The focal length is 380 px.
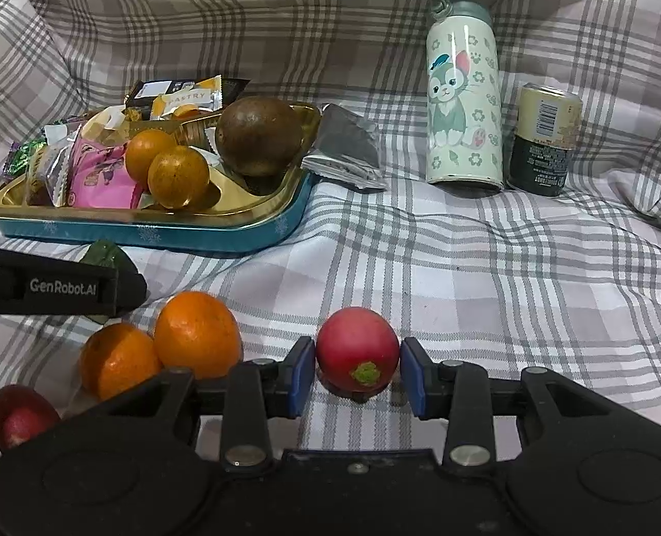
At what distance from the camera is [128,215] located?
0.734 ft

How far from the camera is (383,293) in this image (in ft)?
0.702

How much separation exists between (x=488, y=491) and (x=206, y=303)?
0.479 ft

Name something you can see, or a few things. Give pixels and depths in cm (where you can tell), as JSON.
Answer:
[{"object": "red fruit", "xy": [22, 416]}, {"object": "can", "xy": [546, 139], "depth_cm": 27.0}, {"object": "red radish", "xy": [358, 355], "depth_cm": 13.7}, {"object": "cat-print bottle", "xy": [464, 96], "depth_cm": 26.8}, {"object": "silver packet", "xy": [348, 150], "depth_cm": 29.3}]

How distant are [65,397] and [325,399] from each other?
135mm

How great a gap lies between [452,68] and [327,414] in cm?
27.1

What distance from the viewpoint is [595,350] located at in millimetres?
177

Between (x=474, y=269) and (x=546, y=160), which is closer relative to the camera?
(x=474, y=269)

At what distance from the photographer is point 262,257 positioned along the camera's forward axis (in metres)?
0.218

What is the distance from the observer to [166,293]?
21.0 cm

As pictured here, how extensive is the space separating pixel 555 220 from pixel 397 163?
0.138 meters

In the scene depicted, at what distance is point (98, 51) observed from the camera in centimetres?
35.1

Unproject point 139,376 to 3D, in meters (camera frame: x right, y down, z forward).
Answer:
(-0.084, 0.048, 0.150)

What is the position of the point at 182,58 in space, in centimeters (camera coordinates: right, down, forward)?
(-17.1, -23.2, 36.3)

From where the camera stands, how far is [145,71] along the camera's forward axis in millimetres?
369

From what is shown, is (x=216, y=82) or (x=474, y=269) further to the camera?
(x=216, y=82)

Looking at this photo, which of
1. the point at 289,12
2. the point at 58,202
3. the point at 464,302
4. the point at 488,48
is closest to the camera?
the point at 464,302

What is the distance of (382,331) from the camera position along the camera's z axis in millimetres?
143
